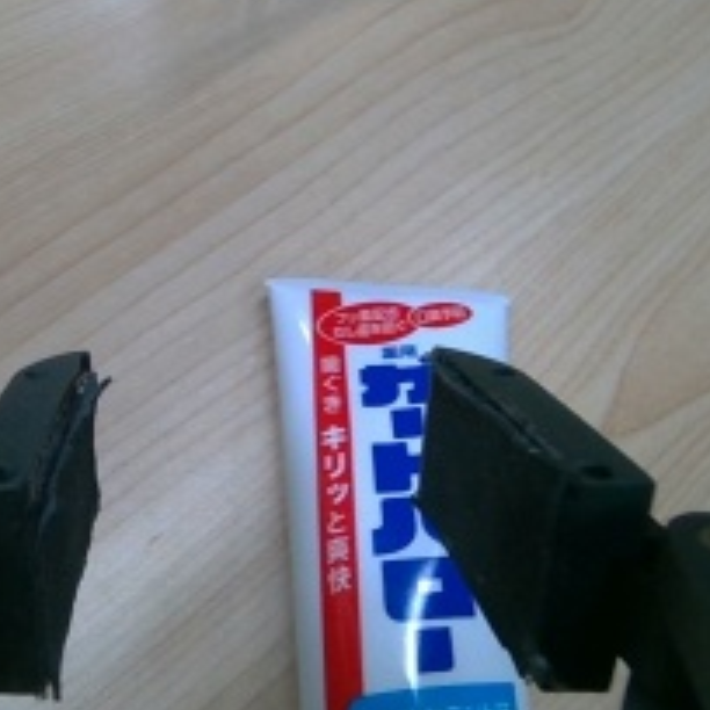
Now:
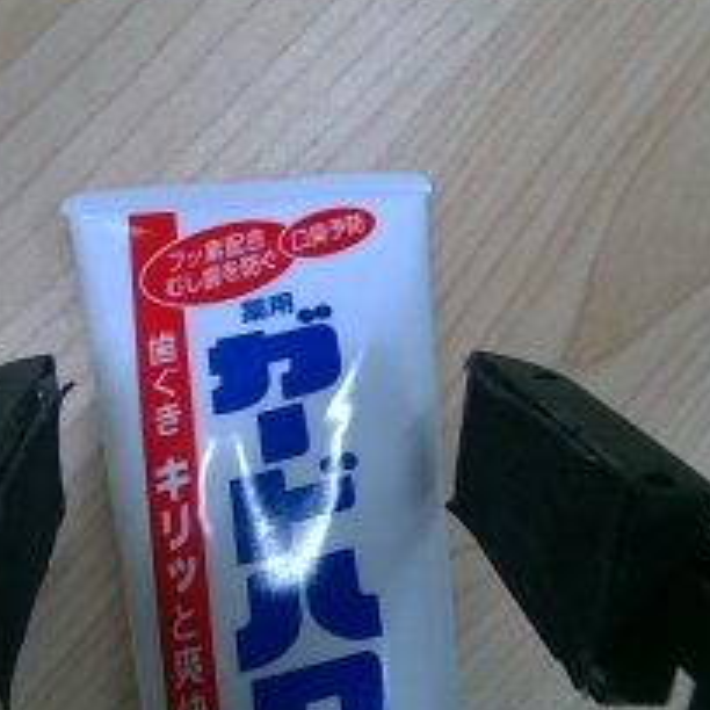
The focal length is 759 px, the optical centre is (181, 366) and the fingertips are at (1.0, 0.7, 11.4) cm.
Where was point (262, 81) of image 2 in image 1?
[398, 229]
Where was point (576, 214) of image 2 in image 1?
[611, 335]
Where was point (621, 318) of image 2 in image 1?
[645, 406]
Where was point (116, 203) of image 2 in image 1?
[301, 283]
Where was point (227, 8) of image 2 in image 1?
[378, 185]
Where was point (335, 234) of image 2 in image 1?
[446, 317]
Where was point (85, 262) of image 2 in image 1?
[278, 313]
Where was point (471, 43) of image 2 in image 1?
[540, 223]
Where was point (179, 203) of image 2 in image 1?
[343, 288]
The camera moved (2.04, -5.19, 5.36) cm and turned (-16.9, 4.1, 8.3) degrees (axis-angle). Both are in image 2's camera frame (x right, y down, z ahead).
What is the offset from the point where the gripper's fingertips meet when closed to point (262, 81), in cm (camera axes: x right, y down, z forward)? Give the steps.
Same point in image 1: (398, 229)
Lens distortion: small
Corrected for the turn = (398, 229) rotated by (16.9, -4.1, -8.3) degrees = (320, -48)
Disparity in y = -48 - 81 = -129 px
Pixels from centre = -48 - 366 = -414 px
Depth = (focal length × move down - pixels from centre × move ahead) / disparity = (759 × (-5.19) - (-414) × 5.36) / (-129) = (-3939.21 - (-2219.04)) / (-129) = -1720.17 / (-129) = 13.3 cm
Right of the camera = (x - centre x) × depth / focal length = (262 - 181) × 13.3 / 759 = 1.4 cm
Down from the camera = (y - centre y) × depth / focal length = (81 - 366) × 13.3 / 759 = -5.0 cm
Offset = (right, down, depth) - fingertips = (1.4, -5.0, 13.3) - (1.0, 0.7, 11.4) = (0.4, -5.7, 1.9) cm
Would closing now pinch that exact spot? no
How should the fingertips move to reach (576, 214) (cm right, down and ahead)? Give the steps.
Same point in image 1: (611, 335)
Lens distortion: small
Corrected for the turn = (611, 335) rotated by (16.9, -4.1, -8.3) degrees = (543, 46)
Disparity in y = 46 - 214 = -168 px
Pixels from centre = 46 - 366 = -320 px
Depth = (focal length × move down - pixels from centre × move ahead) / disparity = (759 × (-5.19) - (-320) × 5.36) / (-168) = (-3939.21 - (-1715.2)) / (-168) = -2224.01 / (-168) = 13.2 cm
Right of the camera = (x - centre x) × depth / focal length = (576 - 181) × 13.2 / 759 = 6.9 cm
Down from the camera = (y - centre y) × depth / focal length = (214 - 366) × 13.2 / 759 = -2.6 cm
Offset = (right, down, depth) - fingertips = (6.9, -2.6, 13.2) - (1.0, 0.7, 11.4) = (5.9, -3.3, 1.8) cm
Would closing now pinch that exact spot? no
